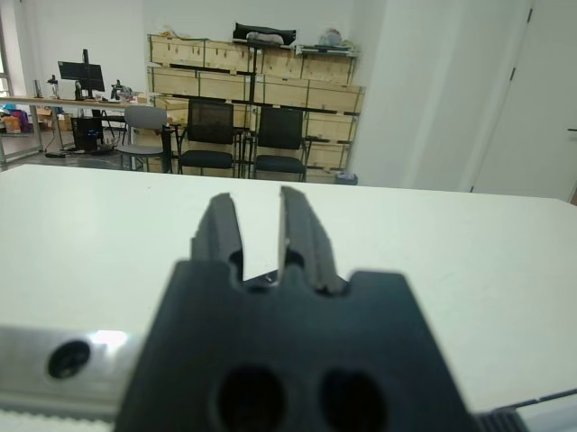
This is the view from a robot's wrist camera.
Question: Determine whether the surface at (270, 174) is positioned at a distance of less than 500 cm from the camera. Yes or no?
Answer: Yes

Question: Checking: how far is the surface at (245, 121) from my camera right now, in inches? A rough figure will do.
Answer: 103

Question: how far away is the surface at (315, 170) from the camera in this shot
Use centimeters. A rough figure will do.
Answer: 285

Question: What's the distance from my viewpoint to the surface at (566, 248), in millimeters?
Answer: 415

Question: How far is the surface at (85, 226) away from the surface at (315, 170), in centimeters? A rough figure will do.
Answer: 264

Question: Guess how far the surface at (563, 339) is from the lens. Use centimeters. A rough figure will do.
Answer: 23

